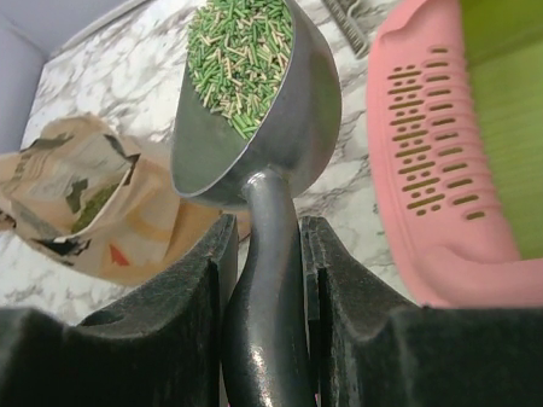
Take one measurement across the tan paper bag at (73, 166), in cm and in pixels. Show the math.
True span ~ 11.6 cm
Opposite edges: (47, 255), (89, 115)
Apparent span = sqrt((89 - 47)**2 + (255 - 115)**2) = 146 px
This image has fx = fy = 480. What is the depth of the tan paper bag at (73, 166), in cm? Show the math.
Depth = focal length * true span / apparent span = 480 * 11.6 / 146 = 38.1 cm
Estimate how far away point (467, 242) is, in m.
0.288
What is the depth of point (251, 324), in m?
0.103
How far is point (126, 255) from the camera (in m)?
0.413
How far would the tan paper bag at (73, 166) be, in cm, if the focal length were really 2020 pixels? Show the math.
Depth = focal length * true span / apparent span = 2020 * 11.6 / 146 = 160.5 cm
